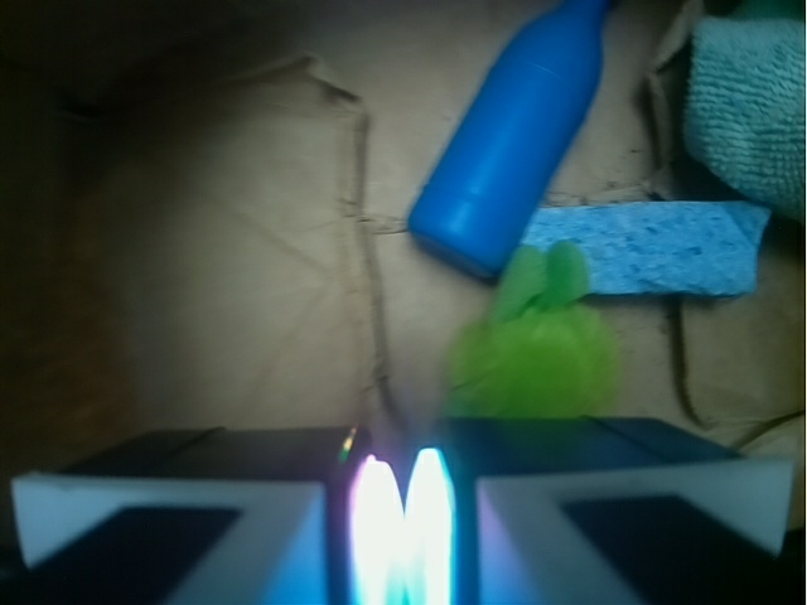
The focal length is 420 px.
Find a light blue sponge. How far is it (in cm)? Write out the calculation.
Pixel: (643, 246)
Edges: (646, 202), (646, 293)
Size in pixels = 293 - 202 = 91 px
Actual size ≈ 2.7 cm
Distance from the camera = focal length × actual size / size in pixels = 420 × 2.7 / 91 = 12.5 cm
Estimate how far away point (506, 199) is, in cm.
11.8
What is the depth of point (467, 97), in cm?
14.8
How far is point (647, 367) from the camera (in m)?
0.132
